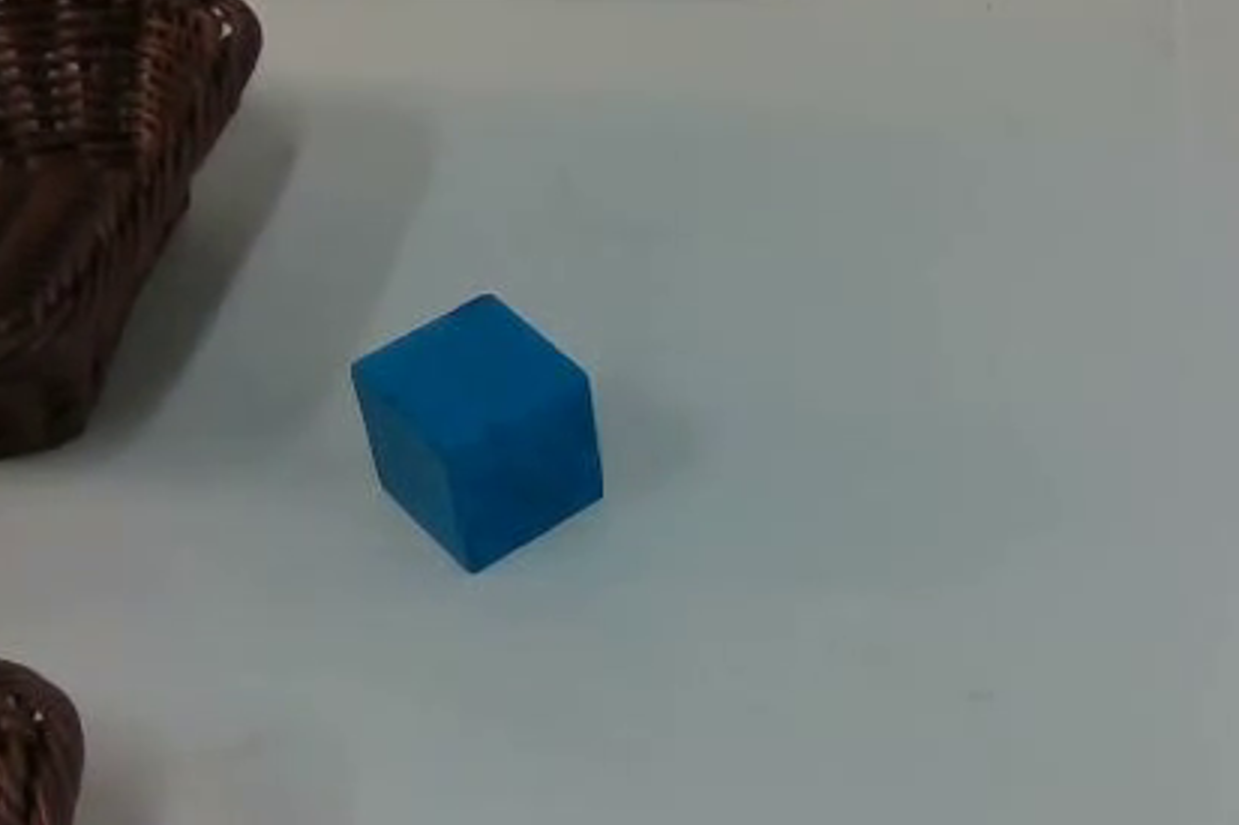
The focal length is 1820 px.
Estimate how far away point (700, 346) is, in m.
0.586
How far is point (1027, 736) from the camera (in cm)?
47.8
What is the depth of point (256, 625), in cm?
51.8
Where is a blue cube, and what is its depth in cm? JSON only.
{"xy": [481, 436], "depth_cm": 49.6}
